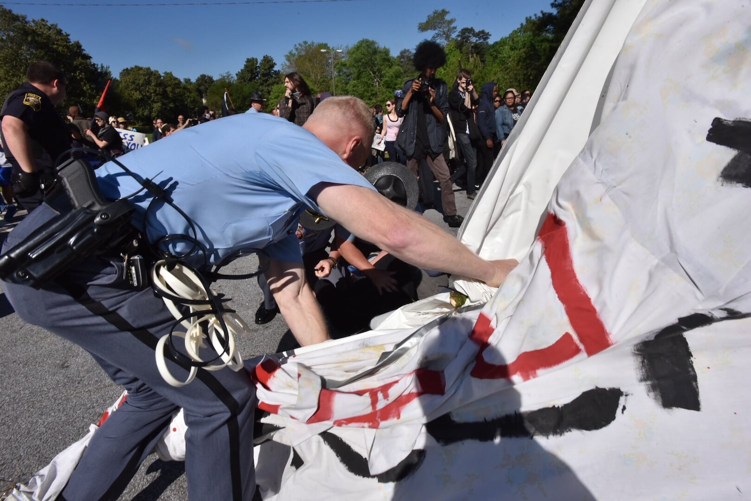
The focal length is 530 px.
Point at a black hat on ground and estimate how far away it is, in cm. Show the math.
Location: (395, 183)
Edge pixels: (371, 167), (417, 200)
Span in the image = √((417 - 371)² + (200 - 167)²) = 57 px
Physical span ≈ 34.0 cm
Distance from the camera = focal length · physical span / span in the image = 530 · 34.0 / 57 = 316.1 cm
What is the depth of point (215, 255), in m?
1.76
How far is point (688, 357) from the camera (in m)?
1.43
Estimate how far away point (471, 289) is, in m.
1.99
